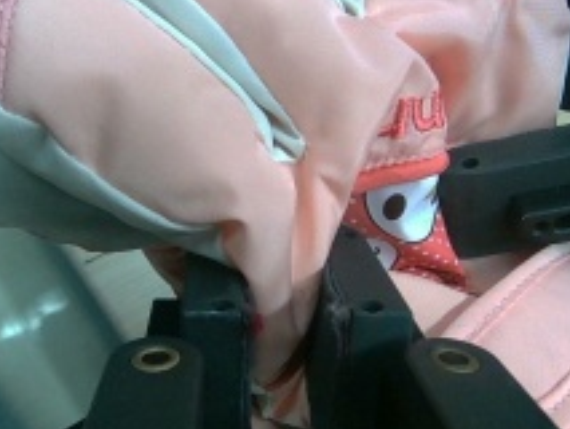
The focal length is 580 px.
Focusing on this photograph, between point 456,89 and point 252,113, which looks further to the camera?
point 456,89

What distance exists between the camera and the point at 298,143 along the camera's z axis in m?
0.087

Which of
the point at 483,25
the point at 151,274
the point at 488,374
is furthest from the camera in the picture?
the point at 151,274

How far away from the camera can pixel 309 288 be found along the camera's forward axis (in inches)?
3.54

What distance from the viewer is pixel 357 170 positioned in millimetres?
89

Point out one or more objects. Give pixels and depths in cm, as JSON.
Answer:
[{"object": "pink fabric", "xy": [159, 100], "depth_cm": 7.4}]

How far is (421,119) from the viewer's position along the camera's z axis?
10.1cm

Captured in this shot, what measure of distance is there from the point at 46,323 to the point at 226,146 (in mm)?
218

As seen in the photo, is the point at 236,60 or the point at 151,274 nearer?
the point at 236,60

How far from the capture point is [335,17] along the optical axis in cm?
8.4

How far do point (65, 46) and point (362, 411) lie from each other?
60mm

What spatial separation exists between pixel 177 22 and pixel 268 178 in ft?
0.079

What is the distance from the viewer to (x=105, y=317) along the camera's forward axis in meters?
0.272

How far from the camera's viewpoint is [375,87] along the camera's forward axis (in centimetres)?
8.8

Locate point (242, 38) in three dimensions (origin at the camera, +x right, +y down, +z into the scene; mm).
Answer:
(-6, -23, 79)

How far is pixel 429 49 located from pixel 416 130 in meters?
0.013

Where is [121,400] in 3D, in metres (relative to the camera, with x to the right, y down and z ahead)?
(-0.018, 0.020, 0.061)

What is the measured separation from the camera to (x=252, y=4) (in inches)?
3.08
